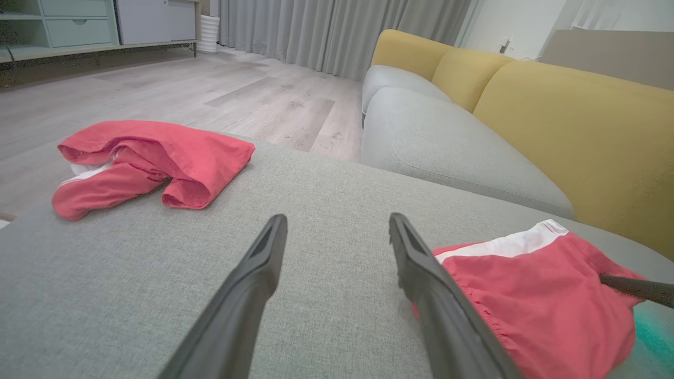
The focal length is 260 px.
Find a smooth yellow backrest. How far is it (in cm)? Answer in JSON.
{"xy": [586, 121], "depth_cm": 76.9}
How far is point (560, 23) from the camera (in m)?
1.425
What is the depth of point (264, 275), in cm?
7.8
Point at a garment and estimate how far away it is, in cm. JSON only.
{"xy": [125, 154], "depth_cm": 27.7}
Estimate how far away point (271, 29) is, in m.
3.360
